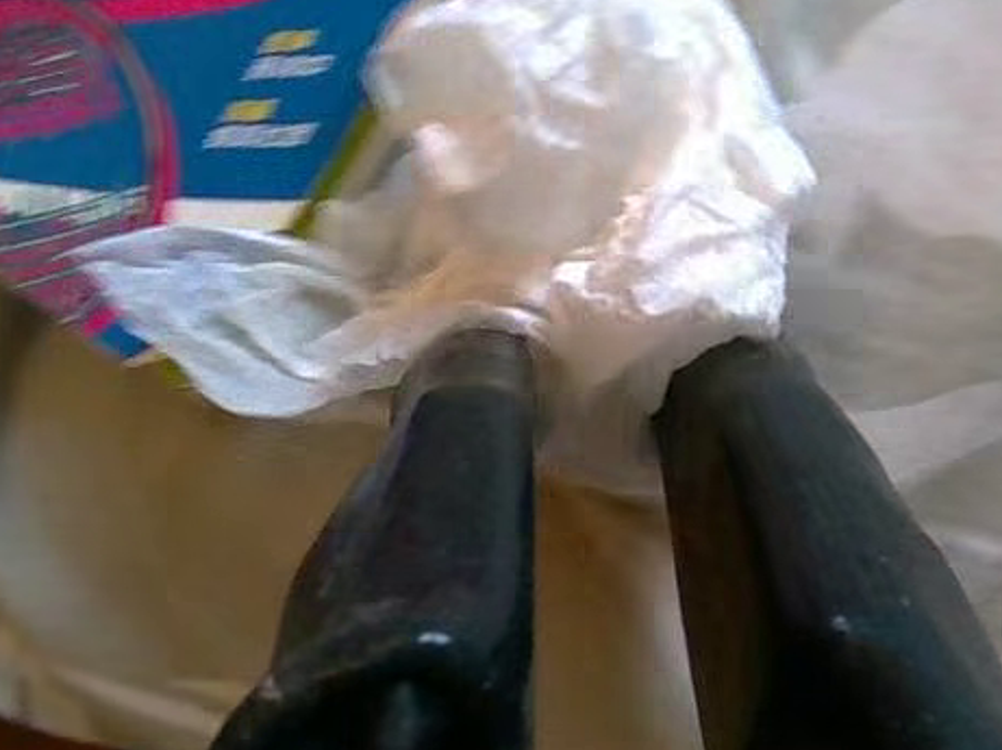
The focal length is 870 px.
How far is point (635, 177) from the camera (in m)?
0.097
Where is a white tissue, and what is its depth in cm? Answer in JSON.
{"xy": [600, 177], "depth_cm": 9.6}
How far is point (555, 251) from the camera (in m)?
0.095
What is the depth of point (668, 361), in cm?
9.1
